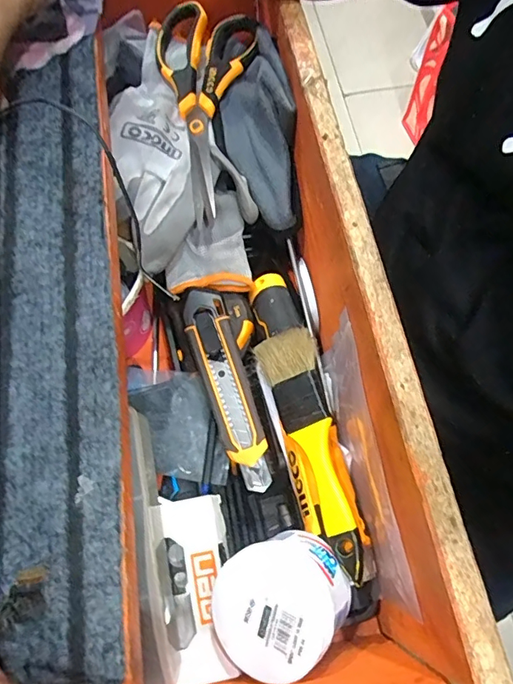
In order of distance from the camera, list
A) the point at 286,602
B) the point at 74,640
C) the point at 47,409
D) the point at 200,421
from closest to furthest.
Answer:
the point at 74,640, the point at 47,409, the point at 286,602, the point at 200,421

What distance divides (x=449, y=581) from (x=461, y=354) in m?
0.145

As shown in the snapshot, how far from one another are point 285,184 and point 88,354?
0.750 ft

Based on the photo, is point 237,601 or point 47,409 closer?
point 47,409

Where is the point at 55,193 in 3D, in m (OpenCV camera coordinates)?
(-0.123, -0.091, 0.308)

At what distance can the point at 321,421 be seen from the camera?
34.1 cm

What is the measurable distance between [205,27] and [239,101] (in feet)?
0.251

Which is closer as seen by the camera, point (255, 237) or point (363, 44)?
point (255, 237)

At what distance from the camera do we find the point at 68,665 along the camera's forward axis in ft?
0.664

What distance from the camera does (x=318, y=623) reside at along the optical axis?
0.900 feet

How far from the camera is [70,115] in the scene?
335 mm

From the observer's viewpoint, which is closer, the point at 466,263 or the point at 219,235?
the point at 466,263

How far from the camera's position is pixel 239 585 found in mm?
294

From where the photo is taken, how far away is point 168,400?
15.84 inches

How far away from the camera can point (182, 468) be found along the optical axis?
15.17 inches

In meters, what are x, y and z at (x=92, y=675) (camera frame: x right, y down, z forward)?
(-0.069, 0.142, 0.200)

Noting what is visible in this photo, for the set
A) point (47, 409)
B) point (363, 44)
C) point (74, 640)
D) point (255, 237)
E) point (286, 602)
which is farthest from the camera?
point (363, 44)

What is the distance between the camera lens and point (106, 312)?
0.895 ft

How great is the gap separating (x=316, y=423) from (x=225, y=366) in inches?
3.61

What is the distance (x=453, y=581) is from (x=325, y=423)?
14.3 centimetres

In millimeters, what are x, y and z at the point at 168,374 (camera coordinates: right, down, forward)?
(-75, 29, 417)

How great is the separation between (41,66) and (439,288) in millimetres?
314

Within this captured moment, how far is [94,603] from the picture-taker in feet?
0.692
